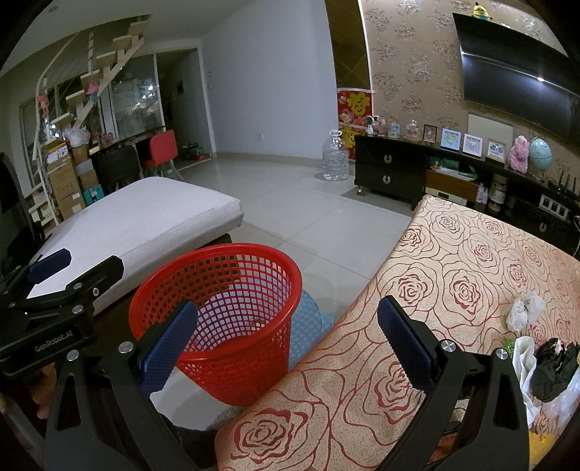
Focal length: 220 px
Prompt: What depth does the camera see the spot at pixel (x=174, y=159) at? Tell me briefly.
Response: I'd estimate 3.79 meters.

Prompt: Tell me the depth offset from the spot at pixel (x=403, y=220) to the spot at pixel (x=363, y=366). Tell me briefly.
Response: Depth difference is -1.02 meters.

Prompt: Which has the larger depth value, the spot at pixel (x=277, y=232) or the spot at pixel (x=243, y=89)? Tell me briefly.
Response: The spot at pixel (x=243, y=89) is more distant.

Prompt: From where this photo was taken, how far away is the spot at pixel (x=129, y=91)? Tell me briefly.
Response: About 2.09 meters from the camera.

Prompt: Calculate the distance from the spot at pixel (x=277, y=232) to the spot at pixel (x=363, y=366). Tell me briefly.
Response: About 1.06 meters apart.

